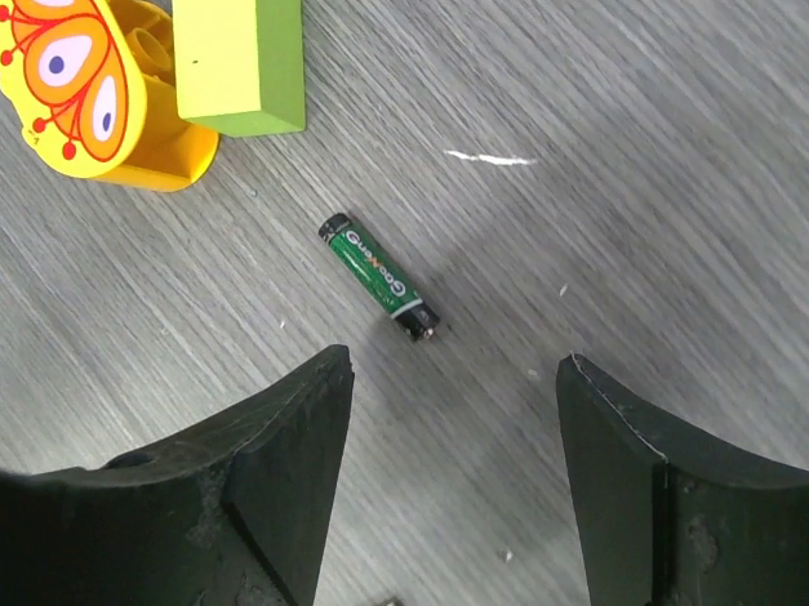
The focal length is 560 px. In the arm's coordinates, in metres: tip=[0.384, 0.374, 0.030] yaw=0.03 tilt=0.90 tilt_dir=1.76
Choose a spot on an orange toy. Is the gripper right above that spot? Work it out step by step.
Orange toy: at (79, 39)
Going straight down, the gripper lands at: (461, 356)
Error right in the image ~ -0.095 m
Error up in the image ~ 0.085 m
Image right, in the arm's axes = (cos(yaw), sin(yaw)) = (cos(0.03), sin(0.03)) = (1.000, 0.030)
Image up, in the arm's axes = (-sin(yaw), cos(yaw)) = (-0.030, 1.000)
Move = error right * image right + error up * image up = -0.095 * (1.000, 0.030) + 0.085 * (-0.030, 1.000) = (-0.098, 0.082) m
Goal = tip + move = (0.384, 0.374) + (-0.098, 0.082) = (0.286, 0.456) m
Length of the move = sqrt((-0.098)**2 + 0.082**2) = 0.128 m
Lined up (within 0.02 m)? 0.128 >= 0.02, so no
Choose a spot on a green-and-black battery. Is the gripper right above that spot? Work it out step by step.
Green-and-black battery: at (345, 235)
Going straight down, the gripper lands at: (461, 356)
Error right in the image ~ -0.032 m
Error up in the image ~ 0.034 m
Image right, in the arm's axes = (cos(yaw), sin(yaw)) = (cos(0.03), sin(0.03)) = (1.000, 0.030)
Image up, in the arm's axes = (-sin(yaw), cos(yaw)) = (-0.030, 1.000)
Move = error right * image right + error up * image up = -0.032 * (1.000, 0.030) + 0.034 * (-0.030, 1.000) = (-0.033, 0.033) m
Goal = tip + move = (0.384, 0.374) + (-0.033, 0.033) = (0.351, 0.407) m
Length of the move = sqrt((-0.033)**2 + 0.033**2) = 0.047 m
Lined up (within 0.02 m)? 0.047 >= 0.02, so no
